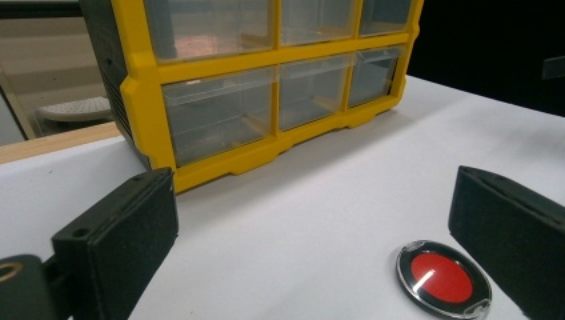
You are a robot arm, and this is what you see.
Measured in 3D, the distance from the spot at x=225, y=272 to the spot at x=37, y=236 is 6.2 inches.
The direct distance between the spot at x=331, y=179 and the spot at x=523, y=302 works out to 9.7 inches.
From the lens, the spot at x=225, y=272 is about 8.3 inches away.
